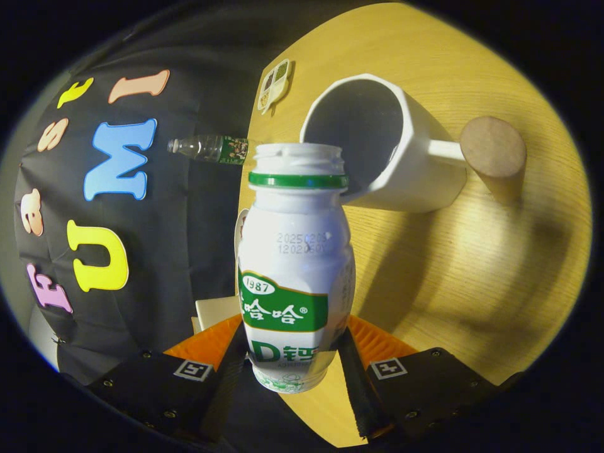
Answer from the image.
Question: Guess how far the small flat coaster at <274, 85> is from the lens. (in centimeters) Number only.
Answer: 38.8

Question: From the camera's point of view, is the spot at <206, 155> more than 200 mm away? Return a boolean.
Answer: true

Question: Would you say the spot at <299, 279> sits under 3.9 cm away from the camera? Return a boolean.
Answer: false

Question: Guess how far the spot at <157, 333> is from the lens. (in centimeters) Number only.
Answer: 59.3

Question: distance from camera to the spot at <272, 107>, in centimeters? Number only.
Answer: 42.6

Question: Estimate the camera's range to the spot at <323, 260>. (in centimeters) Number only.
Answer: 7.7

